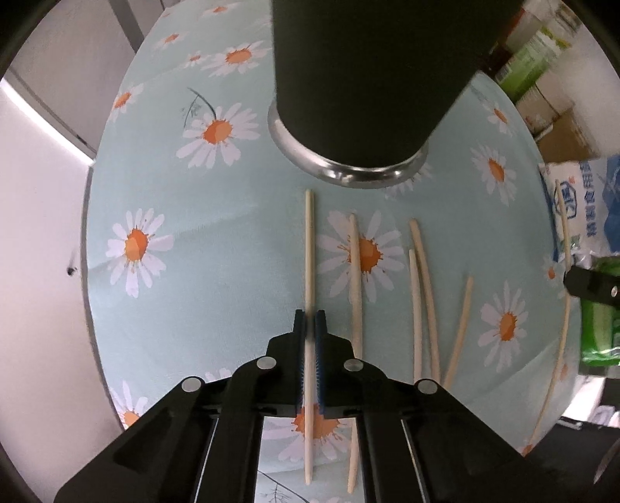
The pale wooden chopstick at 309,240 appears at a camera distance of 13.5cm.
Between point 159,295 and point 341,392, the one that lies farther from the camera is point 159,295.
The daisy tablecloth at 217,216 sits 13.6cm from the camera.
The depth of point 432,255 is 13.9cm.
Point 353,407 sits 6.4cm from the camera.
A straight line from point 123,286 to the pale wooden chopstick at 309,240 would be 13.0cm long.
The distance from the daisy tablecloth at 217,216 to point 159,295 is 6.2cm.
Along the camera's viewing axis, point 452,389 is 12.5cm out.
